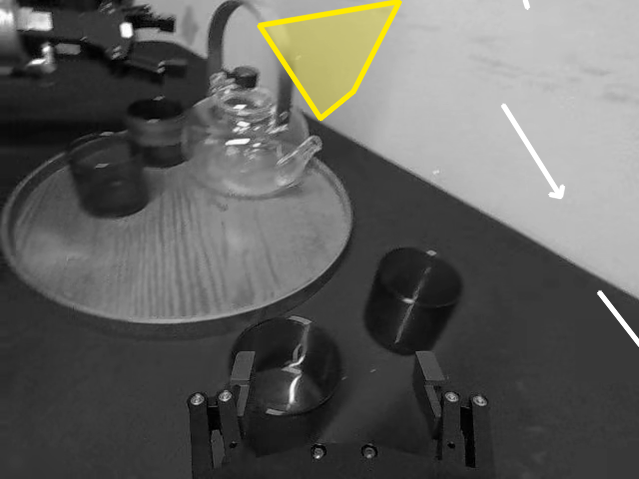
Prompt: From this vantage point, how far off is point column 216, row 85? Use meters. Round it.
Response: roughly 0.43 m

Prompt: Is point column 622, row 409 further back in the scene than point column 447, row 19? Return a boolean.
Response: false

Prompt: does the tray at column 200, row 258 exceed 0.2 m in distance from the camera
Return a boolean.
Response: true

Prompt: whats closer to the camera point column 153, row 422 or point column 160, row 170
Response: point column 153, row 422

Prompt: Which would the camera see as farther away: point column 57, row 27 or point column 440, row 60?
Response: point column 440, row 60

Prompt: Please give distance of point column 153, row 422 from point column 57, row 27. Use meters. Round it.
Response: roughly 0.38 m

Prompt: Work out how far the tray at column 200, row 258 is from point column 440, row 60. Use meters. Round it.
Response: roughly 0.36 m

